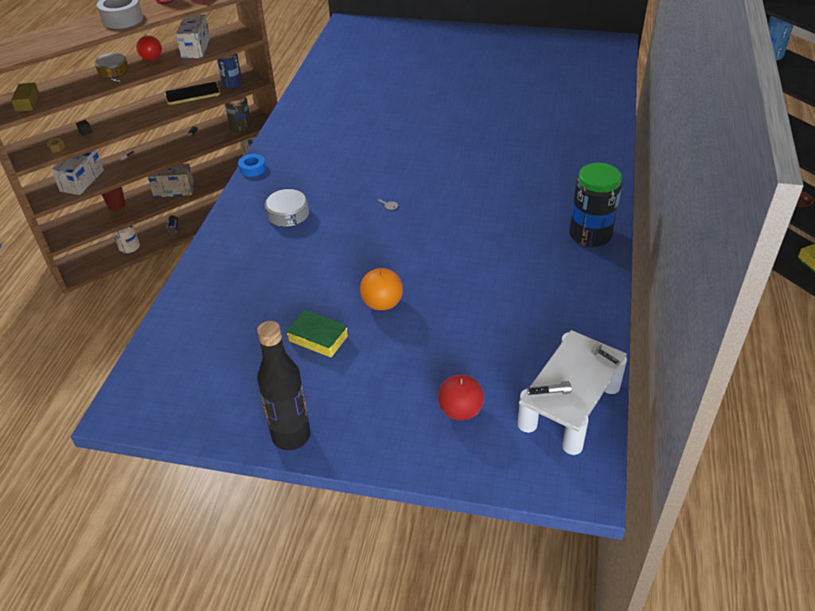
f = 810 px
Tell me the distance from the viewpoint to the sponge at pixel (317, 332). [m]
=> 1.36m
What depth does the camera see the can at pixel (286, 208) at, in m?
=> 1.59m
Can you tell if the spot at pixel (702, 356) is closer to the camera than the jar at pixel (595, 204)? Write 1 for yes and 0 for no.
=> 1
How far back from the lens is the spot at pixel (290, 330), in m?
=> 1.36m
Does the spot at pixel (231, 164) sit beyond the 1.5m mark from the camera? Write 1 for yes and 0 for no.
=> 1
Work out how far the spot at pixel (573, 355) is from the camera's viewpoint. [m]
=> 1.25m
